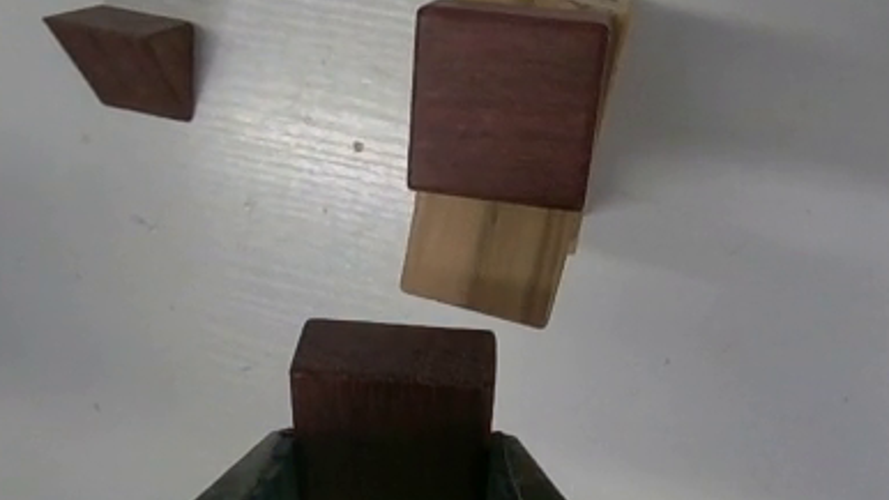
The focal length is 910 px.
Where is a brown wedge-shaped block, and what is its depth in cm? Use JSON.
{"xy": [134, 58], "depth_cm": 24.1}
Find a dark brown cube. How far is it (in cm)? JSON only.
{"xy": [394, 399], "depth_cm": 13.5}
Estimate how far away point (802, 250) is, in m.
0.244
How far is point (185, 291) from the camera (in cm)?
29.5
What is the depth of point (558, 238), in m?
0.164
